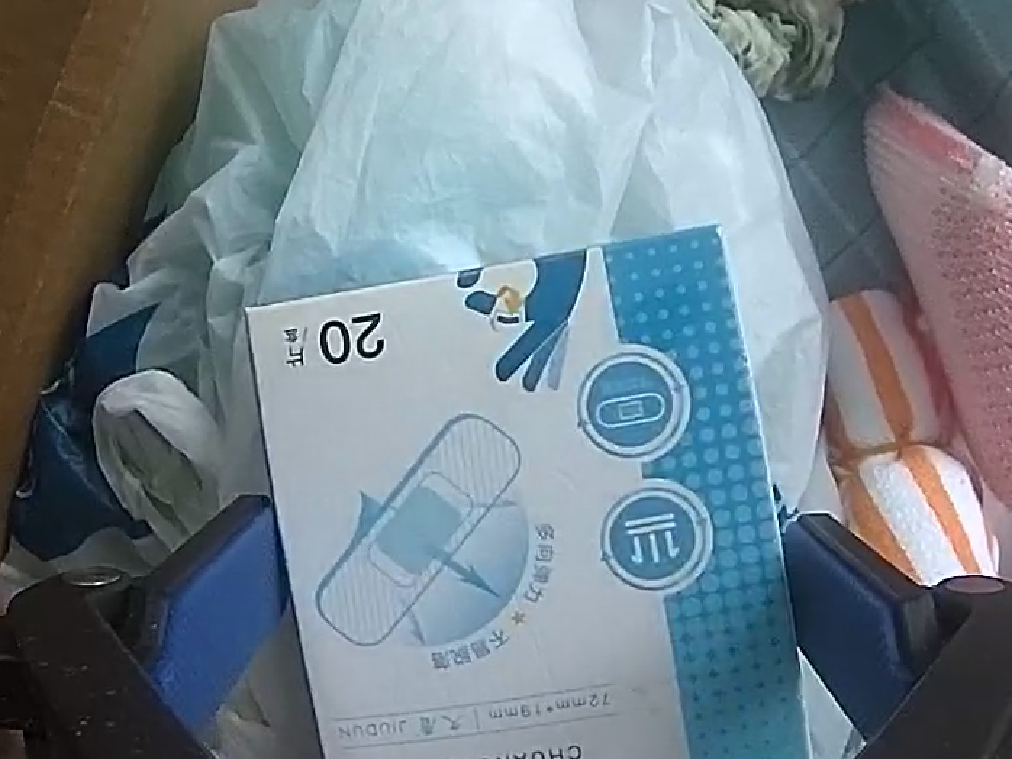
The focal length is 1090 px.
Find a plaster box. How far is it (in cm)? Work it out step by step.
Pixel: (532, 529)
Opposite edges: (293, 609), (781, 527)
Size in the image = √((781 − 293)² + (609 − 527)²) = 495 px
Real size ≈ 6.3 cm
Distance = focal length × real size ÷ size in the image = 1090 × 6.3 ÷ 495 = 13.9 cm
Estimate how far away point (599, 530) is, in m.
0.13
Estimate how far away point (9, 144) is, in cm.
27.0
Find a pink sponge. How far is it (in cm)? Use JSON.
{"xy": [996, 326], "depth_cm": 24.3}
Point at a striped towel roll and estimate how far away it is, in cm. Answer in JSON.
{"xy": [909, 471], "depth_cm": 24.2}
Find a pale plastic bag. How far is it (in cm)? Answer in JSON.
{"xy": [518, 123], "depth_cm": 17.5}
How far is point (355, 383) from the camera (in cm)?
13.7
